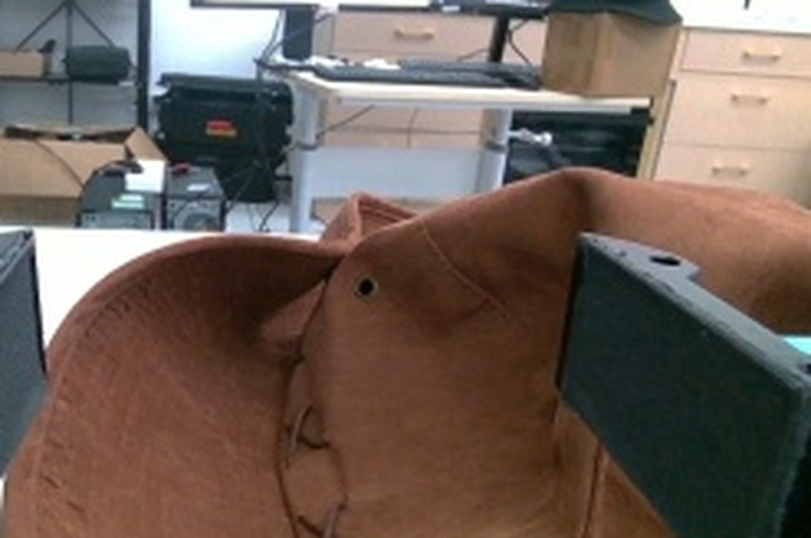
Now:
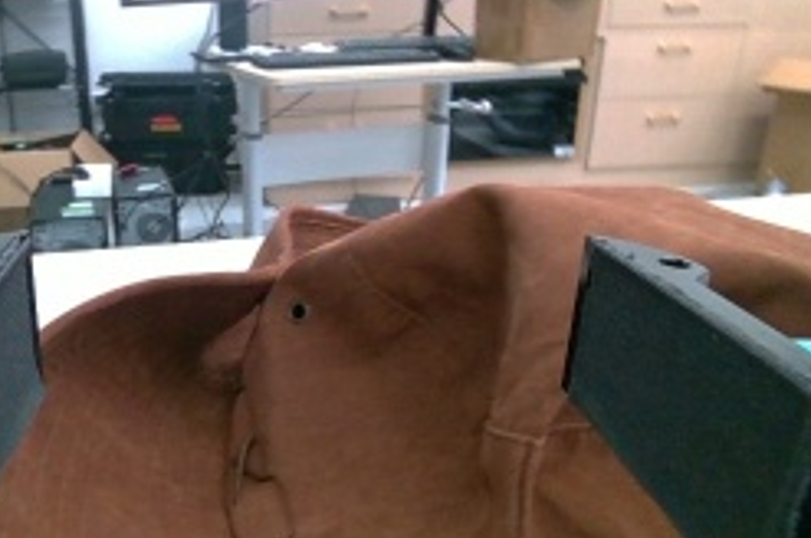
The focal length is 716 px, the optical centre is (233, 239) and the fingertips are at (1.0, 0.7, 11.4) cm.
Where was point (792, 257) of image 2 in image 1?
out of view
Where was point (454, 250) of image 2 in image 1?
[536, 233]
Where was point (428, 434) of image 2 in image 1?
[494, 413]
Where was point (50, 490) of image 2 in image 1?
[117, 421]
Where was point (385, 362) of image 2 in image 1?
[454, 341]
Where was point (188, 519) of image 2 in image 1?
[241, 476]
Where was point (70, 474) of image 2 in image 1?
[134, 411]
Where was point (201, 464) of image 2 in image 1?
[255, 427]
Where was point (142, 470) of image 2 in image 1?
[199, 423]
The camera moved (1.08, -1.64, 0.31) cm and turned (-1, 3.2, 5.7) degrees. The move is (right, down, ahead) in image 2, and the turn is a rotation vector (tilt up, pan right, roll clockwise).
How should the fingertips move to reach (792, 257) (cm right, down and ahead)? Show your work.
Match in image 1: out of view, so can't triangulate
Depth by eye ≈ 16.0 cm
Right of the camera ≈ 12.7 cm
Down from the camera ≈ 0.4 cm
Offset = (right, down, depth) - fingertips = (12.7, 0.4, 16.0) - (1.0, 0.7, 11.4) = (11.7, -0.3, 4.6) cm
Between the fingers? no
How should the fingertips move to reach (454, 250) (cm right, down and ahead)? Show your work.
Match in image 1: (536, 233)
Lens distortion: small
Corrected for the turn = (536, 233) rotated by (1, -3.2, -5.7) degrees = (487, 193)
Disparity in y = 193 - 250 = -57 px
Pixels from centre = 193 - 239 = -46 px
Depth = (focal length * move down - pixels from centre * move ahead) / disparity = (716 * (-1.64) - (-46) * 0.31) / (-57) = (-1174.24 - (-14.26)) / (-57) = -1159.98 / (-57) = 20.4 cm
Right of the camera = (x - centre x) * depth / focal length = (454 - 233) * 20.4 / 716 = 6.3 cm
Down from the camera = (y - centre y) * depth / focal length = (250 - 239) * 20.4 / 716 = 0.3 cm
Offset = (right, down, depth) - fingertips = (6.3, 0.3, 20.4) - (1.0, 0.7, 11.4) = (5.3, -0.4, 9.0) cm
Between the fingers? no
